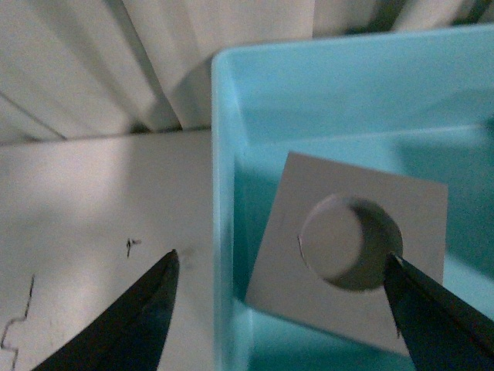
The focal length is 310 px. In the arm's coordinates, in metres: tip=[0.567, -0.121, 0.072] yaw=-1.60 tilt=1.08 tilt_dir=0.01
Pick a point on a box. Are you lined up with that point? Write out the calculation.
Box: pixel (397, 103)
Going straight down, the gripper lands at: (269, 293)
Offset right in the picture ≈ 0.107 m
Offset up in the picture ≈ 0.153 m
Picture right, in the arm's axes = (cos(yaw), sin(yaw)) = (cos(-1.60), sin(-1.60)) = (-0.029, -1.000)
Picture up, in the arm's axes = (-sin(yaw), cos(yaw)) = (1.000, -0.029)
Move = offset right × picture right + offset up × picture up = 0.107 × (-0.029, -1.000) + 0.153 × (1.000, -0.029) = (0.150, -0.111) m
Target = tip + move = (0.567, -0.121) + (0.150, -0.111) = (0.717, -0.232) m
Distance to move = √(0.150² + (-0.111)²) = 0.187 m
Lined up (within 0.02 m)? 0.187 ≥ 0.02, so no
